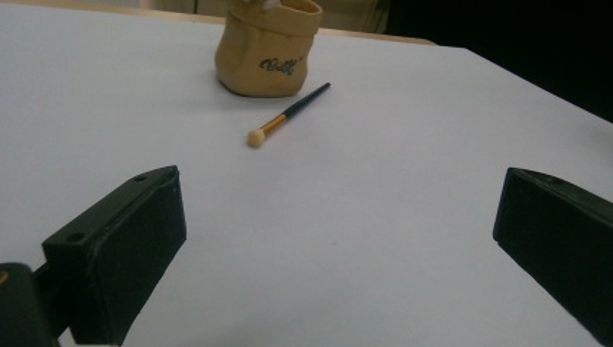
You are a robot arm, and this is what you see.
far object pixel (399, 166) vs pixel (233, 217)	pixel (399, 166)
deeper of pixel (453, 58) and pixel (373, 23)	pixel (373, 23)
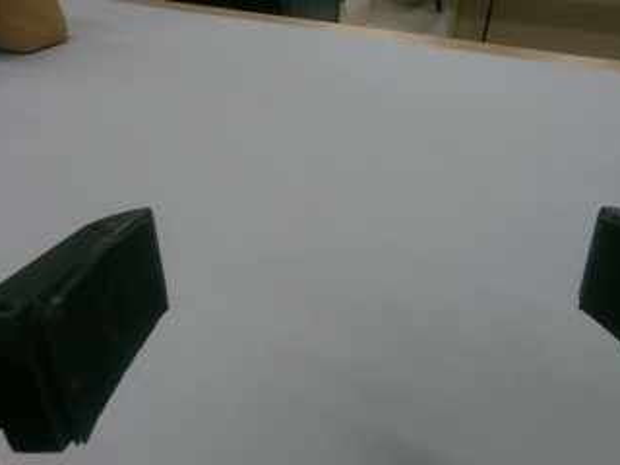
far object pixel (378, 367) vs pixel (123, 113)	pixel (123, 113)
deeper of pixel (128, 417) and pixel (16, 61)	pixel (16, 61)
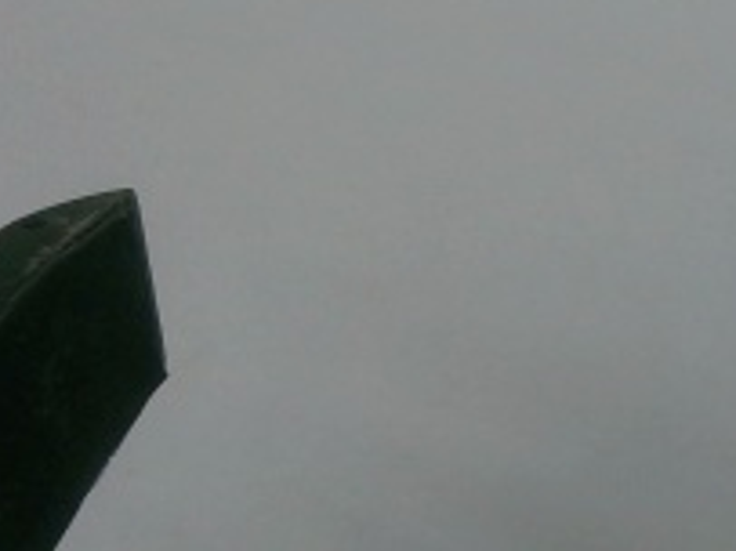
far object pixel (712, 67) vs pixel (19, 63)	pixel (19, 63)
deeper of pixel (502, 447) and pixel (668, 146)	pixel (668, 146)
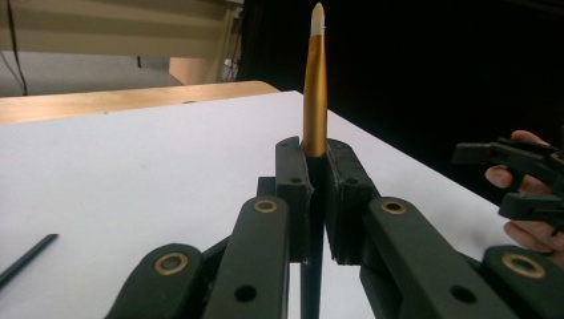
far object pixel (377, 270) vs pixel (208, 77)	pixel (208, 77)
deeper of pixel (85, 262) and pixel (13, 80)	pixel (13, 80)
